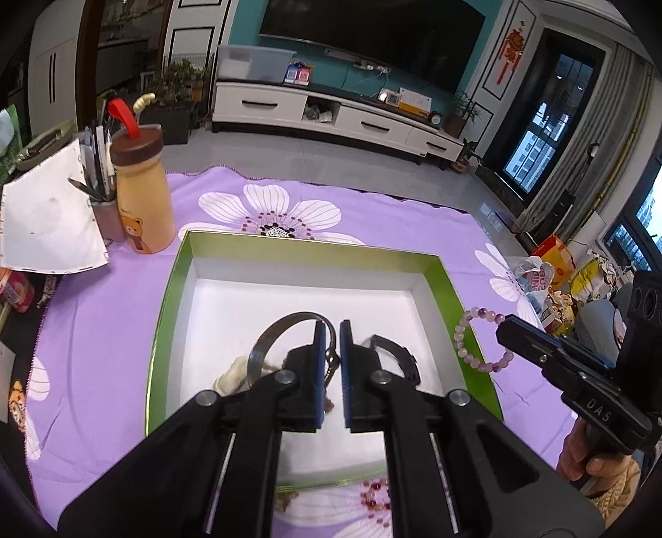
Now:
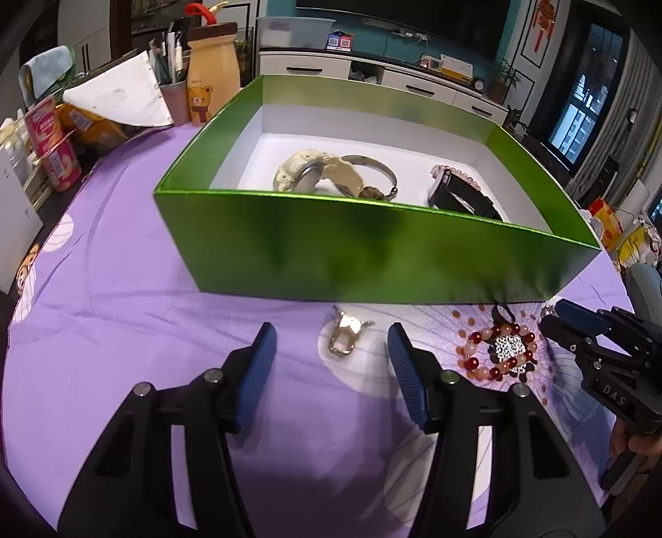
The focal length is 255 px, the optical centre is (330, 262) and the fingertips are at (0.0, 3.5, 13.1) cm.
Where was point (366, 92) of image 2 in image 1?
[295, 250]
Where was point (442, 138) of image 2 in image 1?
[377, 275]
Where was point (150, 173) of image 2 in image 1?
[102, 325]
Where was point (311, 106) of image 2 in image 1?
[240, 261]
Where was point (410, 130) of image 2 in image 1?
[344, 272]
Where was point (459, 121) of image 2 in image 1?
[395, 262]
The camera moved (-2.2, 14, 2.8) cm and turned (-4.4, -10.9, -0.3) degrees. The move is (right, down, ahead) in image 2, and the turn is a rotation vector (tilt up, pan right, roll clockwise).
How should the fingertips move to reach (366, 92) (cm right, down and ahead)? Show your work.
Match in image 1: (295, 250)
Lens distortion: too large to triangulate
Depth ≈ 21.7 cm
Right of the camera ≈ 3.6 cm
Down from the camera ≈ -17.4 cm
From the fingertips = (right, down, depth) - fingertips = (3.6, -17.4, 21.7) - (0.0, 3.5, 13.1) = (3.6, -20.9, 8.6) cm
Between the fingers? no
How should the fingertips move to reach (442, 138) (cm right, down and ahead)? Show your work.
Match in image 1: (377, 275)
Lens distortion: too large to triangulate
Depth ≈ 25.4 cm
Right of the camera ≈ 13.1 cm
Down from the camera ≈ -14.6 cm
From the fingertips = (right, down, depth) - fingertips = (13.1, -14.6, 25.4) - (0.0, 3.5, 13.1) = (13.1, -18.1, 12.3) cm
Between the fingers? no
